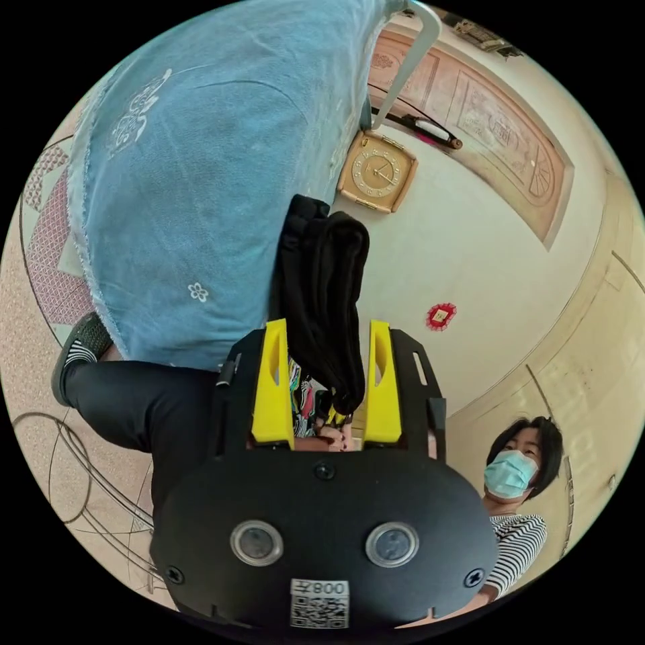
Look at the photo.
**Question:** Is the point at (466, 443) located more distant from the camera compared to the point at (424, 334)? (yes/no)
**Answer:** Yes.

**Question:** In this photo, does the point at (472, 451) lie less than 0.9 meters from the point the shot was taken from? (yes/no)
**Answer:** No.

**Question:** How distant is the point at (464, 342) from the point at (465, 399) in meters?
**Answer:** 1.29

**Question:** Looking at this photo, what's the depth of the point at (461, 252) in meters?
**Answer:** 1.03

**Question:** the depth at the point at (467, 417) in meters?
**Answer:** 2.20

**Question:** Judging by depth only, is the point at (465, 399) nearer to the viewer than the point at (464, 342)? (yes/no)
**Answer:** No.

